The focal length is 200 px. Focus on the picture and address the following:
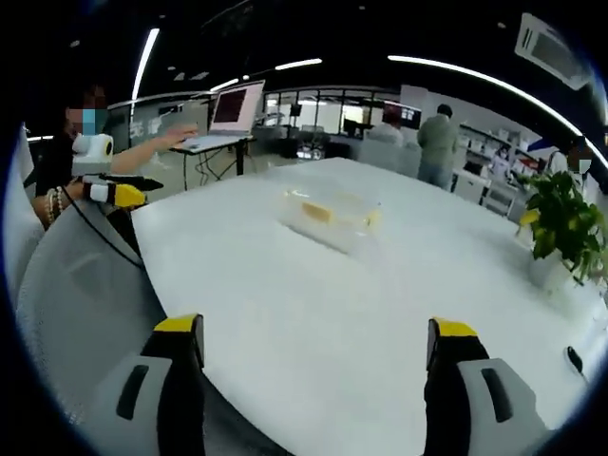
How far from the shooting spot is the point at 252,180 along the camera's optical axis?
2.260ft

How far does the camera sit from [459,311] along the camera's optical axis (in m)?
0.242

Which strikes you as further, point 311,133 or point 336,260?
point 311,133

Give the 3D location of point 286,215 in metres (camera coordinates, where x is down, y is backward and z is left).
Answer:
(-0.034, -0.427, 0.054)

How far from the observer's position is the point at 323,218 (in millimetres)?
348

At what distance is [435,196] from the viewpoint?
0.778 meters

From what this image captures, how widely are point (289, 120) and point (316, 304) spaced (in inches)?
238.96

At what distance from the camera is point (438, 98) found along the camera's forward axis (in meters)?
3.845

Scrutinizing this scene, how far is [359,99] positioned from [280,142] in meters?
2.732

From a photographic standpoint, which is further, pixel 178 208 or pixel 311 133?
pixel 311 133

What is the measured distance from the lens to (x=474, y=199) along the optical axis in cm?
210.3

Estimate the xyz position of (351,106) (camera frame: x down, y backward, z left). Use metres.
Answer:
(-3.728, -5.139, -1.207)

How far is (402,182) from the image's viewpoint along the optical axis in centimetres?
88.0

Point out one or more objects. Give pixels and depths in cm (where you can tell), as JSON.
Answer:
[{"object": "potted plant", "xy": [565, 228]}, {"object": "container", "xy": [333, 216], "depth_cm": 33.6}]

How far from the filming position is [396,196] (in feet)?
2.242

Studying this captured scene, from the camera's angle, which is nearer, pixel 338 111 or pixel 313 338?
pixel 313 338

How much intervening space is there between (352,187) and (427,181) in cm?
197.7

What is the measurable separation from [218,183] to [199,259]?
0.422 m
